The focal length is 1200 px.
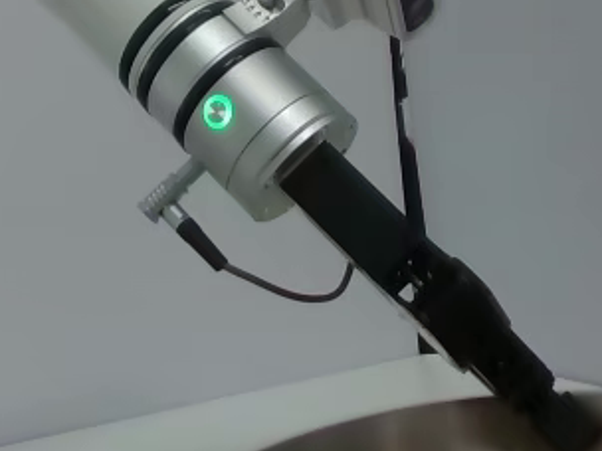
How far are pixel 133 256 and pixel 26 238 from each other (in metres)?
0.08

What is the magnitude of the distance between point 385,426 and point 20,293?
0.46 m

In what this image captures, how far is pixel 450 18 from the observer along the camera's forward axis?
0.92m

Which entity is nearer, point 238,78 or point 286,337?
point 238,78

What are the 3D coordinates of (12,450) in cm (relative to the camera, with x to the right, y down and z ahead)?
(-20.4, 16.0, 83.9)

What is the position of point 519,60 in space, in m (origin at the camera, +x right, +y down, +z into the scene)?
(0.152, -0.116, 0.857)

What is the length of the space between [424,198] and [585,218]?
18.4 cm

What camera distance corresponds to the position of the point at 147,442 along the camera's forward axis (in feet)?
2.70

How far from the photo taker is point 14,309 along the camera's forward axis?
84.6 centimetres

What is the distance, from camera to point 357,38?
963mm

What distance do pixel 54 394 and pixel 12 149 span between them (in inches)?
7.15

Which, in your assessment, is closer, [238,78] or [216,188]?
[238,78]

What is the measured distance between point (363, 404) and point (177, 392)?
0.15m

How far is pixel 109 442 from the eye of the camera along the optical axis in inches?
32.76

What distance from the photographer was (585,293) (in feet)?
2.76

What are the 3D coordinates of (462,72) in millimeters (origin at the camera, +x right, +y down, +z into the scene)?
(120, -115, 916)

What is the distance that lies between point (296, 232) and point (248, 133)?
480mm

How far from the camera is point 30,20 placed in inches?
33.00

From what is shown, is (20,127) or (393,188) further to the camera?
(393,188)

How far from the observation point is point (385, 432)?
45.0 cm

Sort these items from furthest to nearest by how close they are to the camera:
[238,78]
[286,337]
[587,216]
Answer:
1. [286,337]
2. [587,216]
3. [238,78]

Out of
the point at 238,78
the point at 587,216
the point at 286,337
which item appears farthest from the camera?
the point at 286,337

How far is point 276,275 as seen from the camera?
37.16 inches
